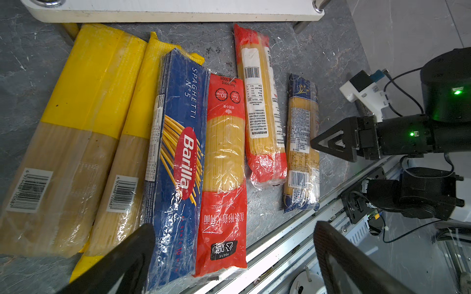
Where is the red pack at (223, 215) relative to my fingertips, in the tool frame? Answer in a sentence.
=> Move 1.5 cm to the left, 11.0 cm down and 10.5 cm forward.
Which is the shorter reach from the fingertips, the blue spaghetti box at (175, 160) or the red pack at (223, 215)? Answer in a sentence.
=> Looking at the blue spaghetti box at (175, 160) and the red pack at (223, 215), the one closer to the robot's fingers is the blue spaghetti box.
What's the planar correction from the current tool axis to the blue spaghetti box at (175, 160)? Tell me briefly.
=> Move 6.8 cm to the left and 2.0 cm down.
